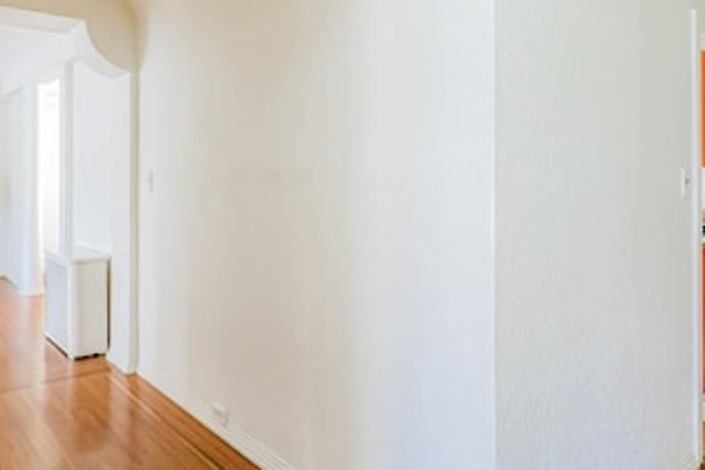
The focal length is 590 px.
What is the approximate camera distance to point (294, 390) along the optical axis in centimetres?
261

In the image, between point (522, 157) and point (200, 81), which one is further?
point (200, 81)

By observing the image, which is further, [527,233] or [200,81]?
[200,81]

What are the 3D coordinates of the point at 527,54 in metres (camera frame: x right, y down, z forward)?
(0.54, -0.56, 1.77)

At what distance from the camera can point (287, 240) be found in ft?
8.45

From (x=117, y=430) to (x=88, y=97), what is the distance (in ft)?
9.00

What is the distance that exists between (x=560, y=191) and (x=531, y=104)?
33 centimetres

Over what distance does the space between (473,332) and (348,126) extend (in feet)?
2.90

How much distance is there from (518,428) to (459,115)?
3.17 feet

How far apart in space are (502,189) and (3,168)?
26.0 feet

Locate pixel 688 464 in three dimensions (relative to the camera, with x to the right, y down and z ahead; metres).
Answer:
(1.47, 0.98, 2.75)

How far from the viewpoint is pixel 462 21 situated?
1735 mm

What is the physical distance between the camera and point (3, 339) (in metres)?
4.90

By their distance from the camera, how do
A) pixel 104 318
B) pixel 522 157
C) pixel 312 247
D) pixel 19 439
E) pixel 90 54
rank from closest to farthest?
1. pixel 522 157
2. pixel 312 247
3. pixel 19 439
4. pixel 90 54
5. pixel 104 318

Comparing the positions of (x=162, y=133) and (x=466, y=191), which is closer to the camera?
(x=466, y=191)

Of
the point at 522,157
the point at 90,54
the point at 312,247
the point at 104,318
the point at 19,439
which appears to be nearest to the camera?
the point at 522,157

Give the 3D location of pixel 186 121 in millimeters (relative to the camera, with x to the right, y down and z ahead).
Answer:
(-940, -656, 3263)

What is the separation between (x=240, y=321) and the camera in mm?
2926

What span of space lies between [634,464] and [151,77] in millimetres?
3271

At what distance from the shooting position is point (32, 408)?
3477mm

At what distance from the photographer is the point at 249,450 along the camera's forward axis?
2895 millimetres

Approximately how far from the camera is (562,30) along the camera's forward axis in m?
1.90

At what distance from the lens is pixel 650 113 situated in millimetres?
2335
